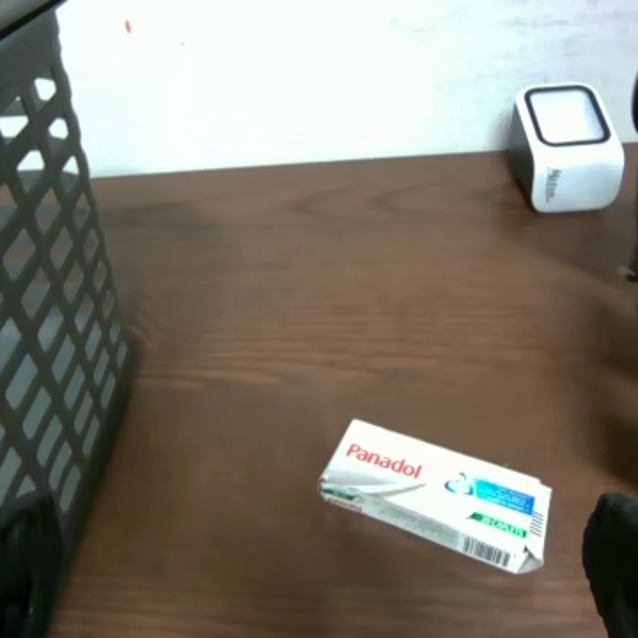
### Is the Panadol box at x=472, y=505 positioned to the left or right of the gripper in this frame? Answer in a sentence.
Compared with the jaws, the Panadol box at x=472, y=505 is off to the right.

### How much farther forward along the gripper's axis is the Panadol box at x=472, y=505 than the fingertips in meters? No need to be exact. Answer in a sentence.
Counting only the direction the gripper points, the Panadol box at x=472, y=505 is ahead of the jaw tips by 0.18 m.

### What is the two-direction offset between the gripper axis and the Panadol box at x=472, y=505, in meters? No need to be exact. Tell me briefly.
You'd move 0.09 m right and 0.17 m down.

